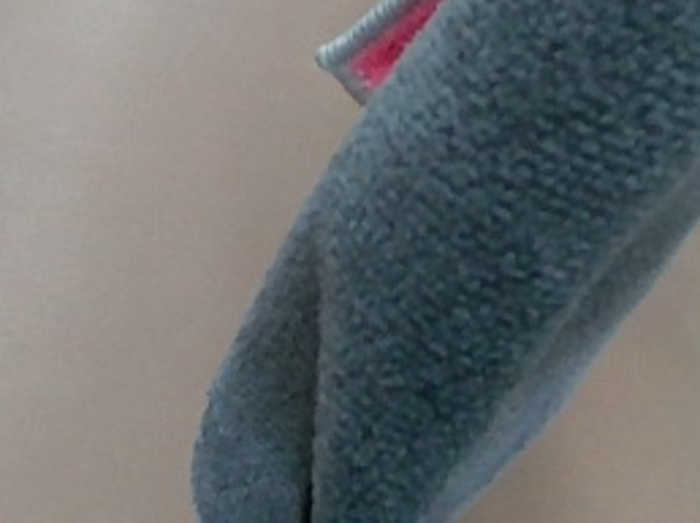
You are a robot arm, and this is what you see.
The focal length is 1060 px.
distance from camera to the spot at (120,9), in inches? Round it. Around 29 in.
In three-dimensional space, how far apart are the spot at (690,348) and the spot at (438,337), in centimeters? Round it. Around 57 cm, point to point.
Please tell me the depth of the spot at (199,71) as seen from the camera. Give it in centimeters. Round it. 71 cm.
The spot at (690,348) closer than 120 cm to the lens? yes
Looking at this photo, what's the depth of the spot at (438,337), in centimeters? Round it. Its depth is about 12 cm.
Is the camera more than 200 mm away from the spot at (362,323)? no
